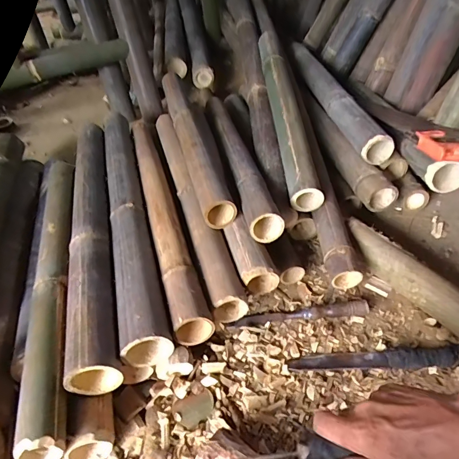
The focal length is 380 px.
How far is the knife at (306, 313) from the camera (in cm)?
66.2
